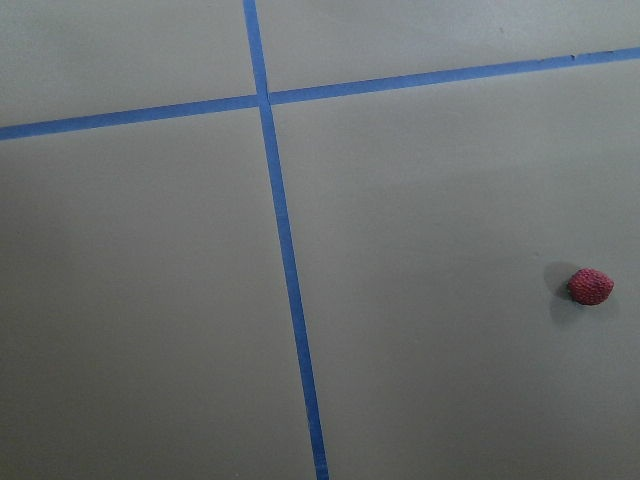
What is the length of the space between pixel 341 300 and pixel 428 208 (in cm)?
10.5

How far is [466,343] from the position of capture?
15.37 inches

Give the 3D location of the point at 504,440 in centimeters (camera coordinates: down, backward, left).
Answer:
(16.7, -39.2, -15.5)

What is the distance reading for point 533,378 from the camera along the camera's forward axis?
395mm

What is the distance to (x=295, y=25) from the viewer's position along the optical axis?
0.380m

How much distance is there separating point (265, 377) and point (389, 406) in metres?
0.105

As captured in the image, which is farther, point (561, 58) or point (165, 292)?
point (561, 58)

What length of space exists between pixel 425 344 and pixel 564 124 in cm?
22.2

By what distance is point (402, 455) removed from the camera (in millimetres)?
385

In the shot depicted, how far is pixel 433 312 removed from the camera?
388 mm

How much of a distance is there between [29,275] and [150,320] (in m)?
0.099

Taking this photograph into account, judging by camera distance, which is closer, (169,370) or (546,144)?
(169,370)

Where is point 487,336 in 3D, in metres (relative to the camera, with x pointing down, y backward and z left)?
(0.079, -0.392, -0.141)

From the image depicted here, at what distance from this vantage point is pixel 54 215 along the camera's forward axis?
364 mm

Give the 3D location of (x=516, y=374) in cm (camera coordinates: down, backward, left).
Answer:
(11.2, -39.3, -16.6)

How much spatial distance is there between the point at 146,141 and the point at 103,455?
25.1cm

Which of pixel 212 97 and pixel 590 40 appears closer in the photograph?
pixel 212 97

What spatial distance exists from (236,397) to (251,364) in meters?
0.029

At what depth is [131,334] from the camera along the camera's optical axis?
36.9 centimetres

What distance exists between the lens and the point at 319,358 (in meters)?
0.380

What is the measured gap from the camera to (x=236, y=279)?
1.231 feet
